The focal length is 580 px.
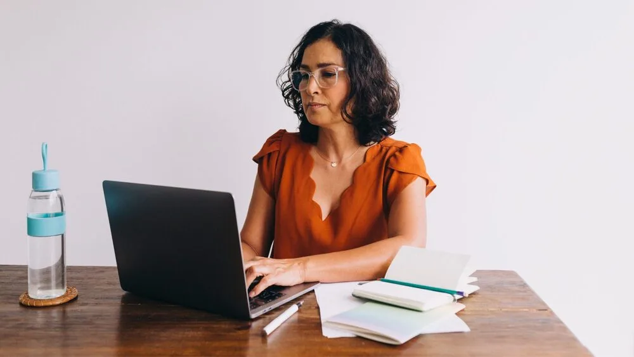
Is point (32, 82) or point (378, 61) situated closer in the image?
point (378, 61)

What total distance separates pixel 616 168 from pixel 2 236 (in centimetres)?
279

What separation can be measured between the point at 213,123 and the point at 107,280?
1177mm

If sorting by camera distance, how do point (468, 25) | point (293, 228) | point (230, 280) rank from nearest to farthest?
point (230, 280) → point (293, 228) → point (468, 25)

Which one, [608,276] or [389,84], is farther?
[608,276]

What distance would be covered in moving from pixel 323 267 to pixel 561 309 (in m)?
1.67

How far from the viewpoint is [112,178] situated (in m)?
2.58

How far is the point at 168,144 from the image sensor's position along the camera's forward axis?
2.55 m

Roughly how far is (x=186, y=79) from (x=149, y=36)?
9.7 inches

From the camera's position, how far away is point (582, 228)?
2584mm

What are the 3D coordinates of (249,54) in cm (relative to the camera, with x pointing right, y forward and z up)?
(-29, 251, 54)

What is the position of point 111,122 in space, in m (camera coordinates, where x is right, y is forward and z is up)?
(-0.91, 2.54, 0.25)

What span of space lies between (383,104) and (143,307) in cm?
114

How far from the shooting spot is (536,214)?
2.57 m

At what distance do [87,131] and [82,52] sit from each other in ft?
1.14

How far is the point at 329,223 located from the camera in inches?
75.1

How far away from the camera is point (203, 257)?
1.16 m

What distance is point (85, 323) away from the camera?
1158 millimetres

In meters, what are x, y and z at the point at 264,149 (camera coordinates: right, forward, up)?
(-0.19, 2.07, 0.11)

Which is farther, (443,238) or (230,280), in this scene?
(443,238)

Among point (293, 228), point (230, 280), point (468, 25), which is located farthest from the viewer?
point (468, 25)

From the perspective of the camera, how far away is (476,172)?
2.55 metres

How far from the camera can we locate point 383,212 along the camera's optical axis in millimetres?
1922
